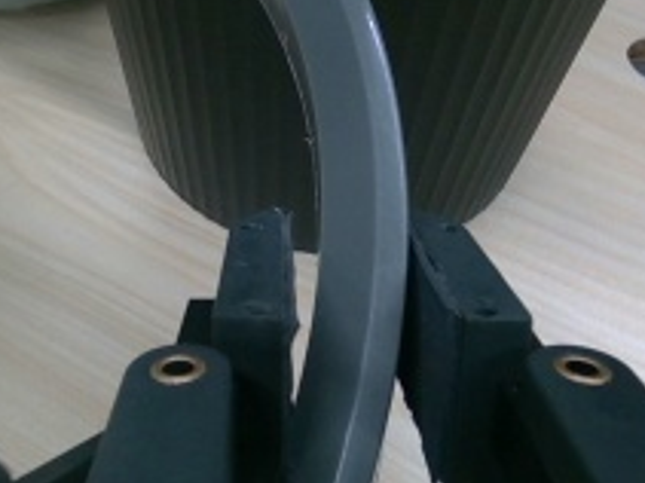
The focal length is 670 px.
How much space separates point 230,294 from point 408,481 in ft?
0.58

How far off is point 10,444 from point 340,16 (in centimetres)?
20.0

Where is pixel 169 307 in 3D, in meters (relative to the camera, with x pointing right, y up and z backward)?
(-0.062, -0.026, -0.265)

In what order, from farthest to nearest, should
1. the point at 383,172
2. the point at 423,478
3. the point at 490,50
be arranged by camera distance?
the point at 423,478, the point at 490,50, the point at 383,172

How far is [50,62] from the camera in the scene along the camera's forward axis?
1.144 feet

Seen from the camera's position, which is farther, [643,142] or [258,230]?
[643,142]

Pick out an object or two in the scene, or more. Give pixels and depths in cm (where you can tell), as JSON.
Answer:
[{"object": "bin", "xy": [405, 22], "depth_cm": 19.6}, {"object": "grey ring", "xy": [343, 160]}]

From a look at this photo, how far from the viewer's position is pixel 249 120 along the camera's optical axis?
232 mm

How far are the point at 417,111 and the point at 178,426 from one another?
18.2 centimetres

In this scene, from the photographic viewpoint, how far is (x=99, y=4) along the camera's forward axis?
1.258ft

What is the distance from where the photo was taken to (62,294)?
0.865 feet

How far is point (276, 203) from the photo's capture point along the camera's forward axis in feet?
0.87

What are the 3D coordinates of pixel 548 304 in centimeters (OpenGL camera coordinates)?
(9.3, -2.6, -28.2)

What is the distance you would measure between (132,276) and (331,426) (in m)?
0.21

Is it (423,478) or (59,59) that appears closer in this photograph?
(423,478)

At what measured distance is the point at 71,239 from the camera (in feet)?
0.92

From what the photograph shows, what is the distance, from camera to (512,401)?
0.07 meters

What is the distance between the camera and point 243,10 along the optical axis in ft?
0.65
